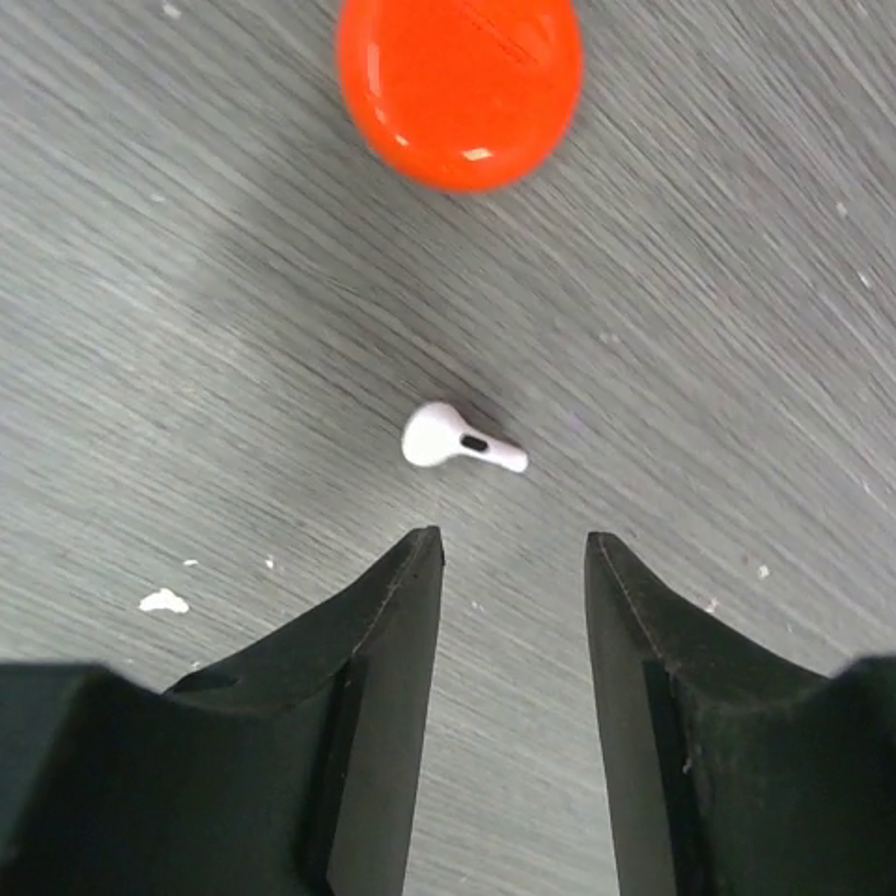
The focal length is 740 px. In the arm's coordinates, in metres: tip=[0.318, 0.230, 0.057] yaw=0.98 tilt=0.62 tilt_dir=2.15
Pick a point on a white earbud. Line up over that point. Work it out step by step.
White earbud: pixel (439, 437)
Spot straight below the gripper: (467, 475)
Offset right in the image ≈ -0.009 m
Offset up in the image ≈ 0.015 m
Image right, in the arm's axes = (cos(yaw), sin(yaw)) = (cos(0.98), sin(0.98)) = (0.557, 0.830)
Image up, in the arm's axes = (-sin(yaw), cos(yaw)) = (-0.830, 0.557)
Move = offset right * image right + offset up * image up = -0.009 * (0.557, 0.830) + 0.015 * (-0.830, 0.557) = (-0.017, 0.001) m
Target = tip + move = (0.318, 0.230) + (-0.017, 0.001) = (0.301, 0.231) m
Length of the move = sqrt((-0.017)^2 + 0.001^2) = 0.017 m
Lined up to begin with (within 0.02 m)? 0.017 < 0.02, so yes
